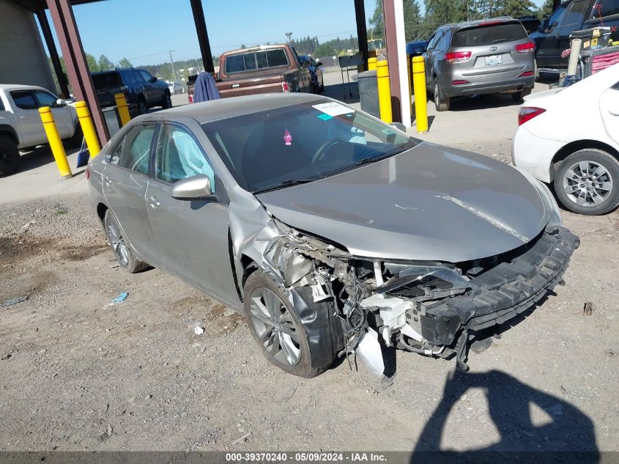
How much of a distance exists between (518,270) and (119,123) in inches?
414

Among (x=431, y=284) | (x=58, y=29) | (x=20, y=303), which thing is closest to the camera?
(x=431, y=284)

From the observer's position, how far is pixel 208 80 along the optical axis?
1012 centimetres

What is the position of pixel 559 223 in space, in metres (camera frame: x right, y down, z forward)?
(1.65, -0.05, 3.28)

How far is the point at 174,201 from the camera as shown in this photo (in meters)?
3.80

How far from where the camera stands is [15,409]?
338cm

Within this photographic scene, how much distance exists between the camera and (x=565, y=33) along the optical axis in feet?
38.4

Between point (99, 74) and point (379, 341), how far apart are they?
1823 cm

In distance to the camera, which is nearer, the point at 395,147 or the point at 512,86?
the point at 395,147

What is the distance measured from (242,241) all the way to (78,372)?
1722 mm

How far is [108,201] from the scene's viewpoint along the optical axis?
4.96m

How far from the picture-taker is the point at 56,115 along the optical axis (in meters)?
13.0

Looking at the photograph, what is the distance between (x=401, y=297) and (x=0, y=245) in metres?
6.65

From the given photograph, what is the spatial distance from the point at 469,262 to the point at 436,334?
49 cm

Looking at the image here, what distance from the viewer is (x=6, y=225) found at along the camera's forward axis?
26.2 ft

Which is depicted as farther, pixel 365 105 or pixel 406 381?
pixel 365 105

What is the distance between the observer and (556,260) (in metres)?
2.93

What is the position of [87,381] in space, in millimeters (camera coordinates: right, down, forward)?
(-1594, 1073, 3568)

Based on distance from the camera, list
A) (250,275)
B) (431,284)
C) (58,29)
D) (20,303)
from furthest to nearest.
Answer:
(58,29) > (20,303) > (250,275) > (431,284)

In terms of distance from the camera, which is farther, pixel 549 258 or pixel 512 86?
pixel 512 86

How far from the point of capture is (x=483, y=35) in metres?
10.4

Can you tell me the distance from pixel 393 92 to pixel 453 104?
327 centimetres

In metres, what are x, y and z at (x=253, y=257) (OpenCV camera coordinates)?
(-0.35, 0.16, 3.05)
